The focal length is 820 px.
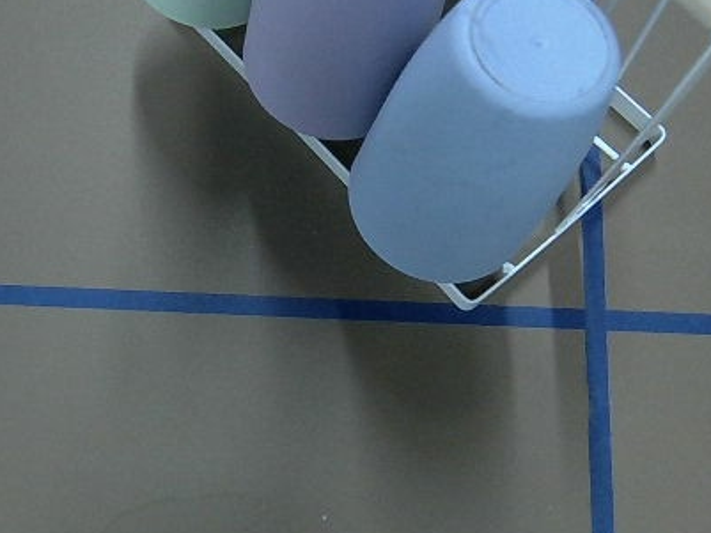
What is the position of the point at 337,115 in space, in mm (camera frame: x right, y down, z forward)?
(-8, -61, 338)

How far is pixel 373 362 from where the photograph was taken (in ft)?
1.274

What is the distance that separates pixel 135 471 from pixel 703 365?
0.270m

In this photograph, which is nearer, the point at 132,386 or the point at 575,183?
the point at 132,386

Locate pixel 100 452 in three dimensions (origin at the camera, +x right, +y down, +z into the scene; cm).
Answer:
(-11.8, 8.6, 36.7)

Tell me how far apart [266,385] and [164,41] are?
0.189 m

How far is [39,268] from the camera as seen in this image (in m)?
0.389

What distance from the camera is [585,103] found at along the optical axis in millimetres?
255

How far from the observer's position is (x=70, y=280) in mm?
389

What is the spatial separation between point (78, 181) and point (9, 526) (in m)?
0.170

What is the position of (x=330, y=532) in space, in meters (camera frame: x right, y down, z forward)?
(-0.011, 0.121, 0.366)

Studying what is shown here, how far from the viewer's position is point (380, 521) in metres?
0.368

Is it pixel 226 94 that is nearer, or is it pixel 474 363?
pixel 474 363

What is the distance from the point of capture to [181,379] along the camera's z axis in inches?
14.94

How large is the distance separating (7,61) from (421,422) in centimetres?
28.1

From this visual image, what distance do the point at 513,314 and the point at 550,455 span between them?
0.068 meters

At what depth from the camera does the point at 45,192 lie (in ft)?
1.313

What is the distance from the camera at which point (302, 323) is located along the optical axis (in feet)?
1.282

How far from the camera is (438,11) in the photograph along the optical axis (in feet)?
1.008

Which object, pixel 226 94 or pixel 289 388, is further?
pixel 226 94

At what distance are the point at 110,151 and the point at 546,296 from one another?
227mm
